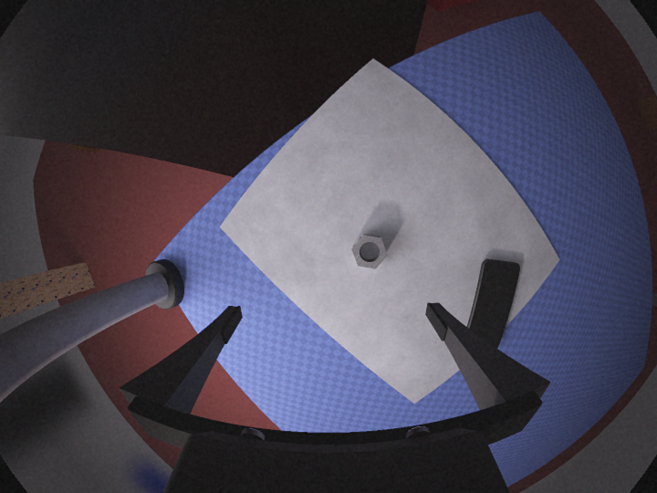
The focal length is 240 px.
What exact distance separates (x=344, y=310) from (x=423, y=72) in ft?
1.184

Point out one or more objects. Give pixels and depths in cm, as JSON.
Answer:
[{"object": "phone", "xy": [494, 299], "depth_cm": 28.1}, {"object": "nut", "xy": [369, 261], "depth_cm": 29.4}]

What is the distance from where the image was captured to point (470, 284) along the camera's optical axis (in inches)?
11.52

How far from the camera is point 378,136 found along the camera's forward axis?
0.288m

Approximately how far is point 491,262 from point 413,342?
157 millimetres

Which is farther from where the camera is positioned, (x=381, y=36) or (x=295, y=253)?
(x=381, y=36)

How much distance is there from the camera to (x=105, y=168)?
4.970 feet

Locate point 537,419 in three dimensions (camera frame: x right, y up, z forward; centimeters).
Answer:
(47.4, -39.1, 29.6)

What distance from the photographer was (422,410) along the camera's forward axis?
0.330 meters

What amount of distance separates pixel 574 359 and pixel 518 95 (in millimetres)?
513

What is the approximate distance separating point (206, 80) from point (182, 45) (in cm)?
13.4

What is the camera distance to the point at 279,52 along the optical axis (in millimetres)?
472

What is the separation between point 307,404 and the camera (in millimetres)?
360

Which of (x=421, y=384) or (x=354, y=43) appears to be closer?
(x=421, y=384)

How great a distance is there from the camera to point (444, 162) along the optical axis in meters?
0.278

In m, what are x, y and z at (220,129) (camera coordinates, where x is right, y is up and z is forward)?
(-0.331, 0.359, 0.630)

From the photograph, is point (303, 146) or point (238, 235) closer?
point (303, 146)

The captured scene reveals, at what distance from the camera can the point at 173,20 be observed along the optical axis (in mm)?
224
